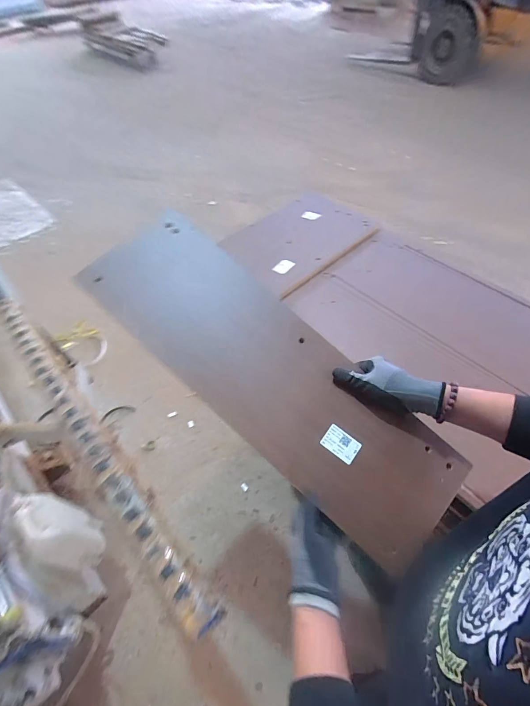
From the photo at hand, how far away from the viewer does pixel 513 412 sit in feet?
1.471

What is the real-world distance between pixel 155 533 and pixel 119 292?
1.388 ft

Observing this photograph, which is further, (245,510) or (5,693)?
(245,510)

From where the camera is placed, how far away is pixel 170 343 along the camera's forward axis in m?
0.570

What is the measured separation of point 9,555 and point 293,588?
0.843m

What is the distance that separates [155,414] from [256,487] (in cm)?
67.1

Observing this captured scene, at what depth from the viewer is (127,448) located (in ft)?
5.163

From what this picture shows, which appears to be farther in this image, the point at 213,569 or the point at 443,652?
the point at 213,569

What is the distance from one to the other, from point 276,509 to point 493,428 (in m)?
1.115

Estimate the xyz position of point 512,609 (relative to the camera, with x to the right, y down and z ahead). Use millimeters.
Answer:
(174, 180, 201)

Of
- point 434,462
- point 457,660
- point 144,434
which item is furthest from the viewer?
point 144,434

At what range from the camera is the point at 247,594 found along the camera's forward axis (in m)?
1.207

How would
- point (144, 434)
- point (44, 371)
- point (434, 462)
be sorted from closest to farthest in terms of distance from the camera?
point (434, 462) → point (44, 371) → point (144, 434)

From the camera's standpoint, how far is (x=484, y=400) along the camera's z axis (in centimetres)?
46.3

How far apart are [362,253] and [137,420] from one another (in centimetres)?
132.2

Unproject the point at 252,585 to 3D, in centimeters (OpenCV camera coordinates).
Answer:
(-5.1, 94.6, 122.8)

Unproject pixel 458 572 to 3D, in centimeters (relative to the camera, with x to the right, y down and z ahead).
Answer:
(21.8, 24.8, 33.1)

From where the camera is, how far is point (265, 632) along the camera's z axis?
1141 millimetres

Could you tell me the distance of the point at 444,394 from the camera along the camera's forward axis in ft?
1.573

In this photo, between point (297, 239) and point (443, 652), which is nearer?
point (443, 652)

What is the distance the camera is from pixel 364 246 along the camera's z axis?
3.760 ft

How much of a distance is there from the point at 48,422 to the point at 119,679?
0.931m

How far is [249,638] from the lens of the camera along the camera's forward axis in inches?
44.15
